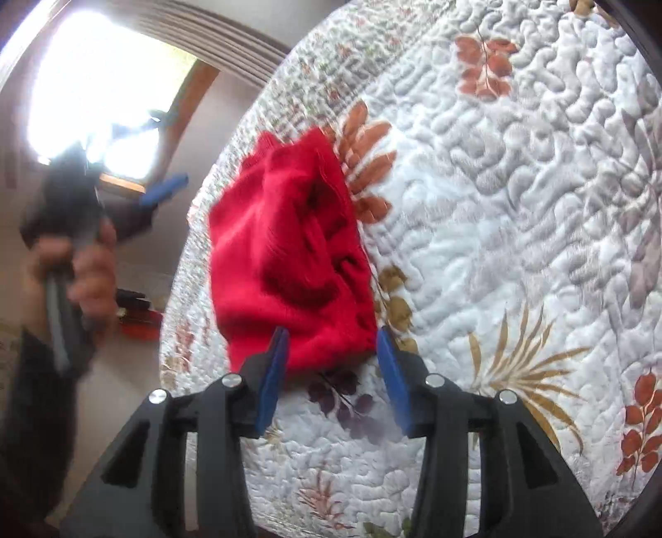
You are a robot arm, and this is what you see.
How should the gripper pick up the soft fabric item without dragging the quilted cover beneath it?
Pinch a raised fold of the fabric gently and lift straight up, keeping the tips clear of the cover.
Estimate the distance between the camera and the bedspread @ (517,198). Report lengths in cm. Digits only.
12.8
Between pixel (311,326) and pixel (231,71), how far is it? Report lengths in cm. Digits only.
172.6
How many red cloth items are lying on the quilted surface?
There is one red cloth item on the quilted surface.
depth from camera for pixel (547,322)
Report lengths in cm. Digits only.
10.6
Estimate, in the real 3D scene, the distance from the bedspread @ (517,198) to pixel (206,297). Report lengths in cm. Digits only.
50.1
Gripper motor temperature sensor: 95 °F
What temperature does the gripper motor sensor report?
95 °F
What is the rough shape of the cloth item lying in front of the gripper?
It is roughly rectangular, with uneven, rumpled edges.
